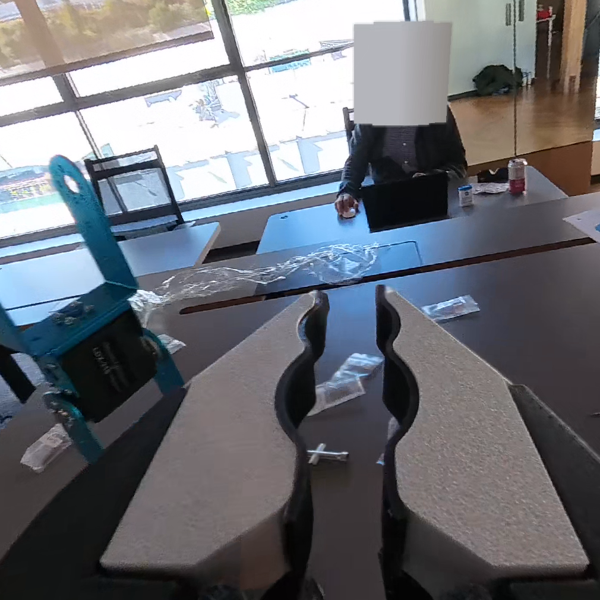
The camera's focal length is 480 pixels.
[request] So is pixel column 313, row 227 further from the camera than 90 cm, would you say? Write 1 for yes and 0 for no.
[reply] 1
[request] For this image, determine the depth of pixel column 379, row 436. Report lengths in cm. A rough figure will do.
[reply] Roughly 42 cm from the viewpoint.
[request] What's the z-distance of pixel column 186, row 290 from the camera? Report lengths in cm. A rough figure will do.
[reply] Roughly 80 cm from the viewpoint.
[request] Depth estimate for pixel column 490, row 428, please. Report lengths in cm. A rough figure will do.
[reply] I'd say 8 cm.
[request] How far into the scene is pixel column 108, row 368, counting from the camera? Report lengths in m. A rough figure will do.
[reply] I'd estimate 0.24 m.
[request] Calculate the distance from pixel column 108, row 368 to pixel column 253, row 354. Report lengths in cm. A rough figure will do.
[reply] I get 15 cm.
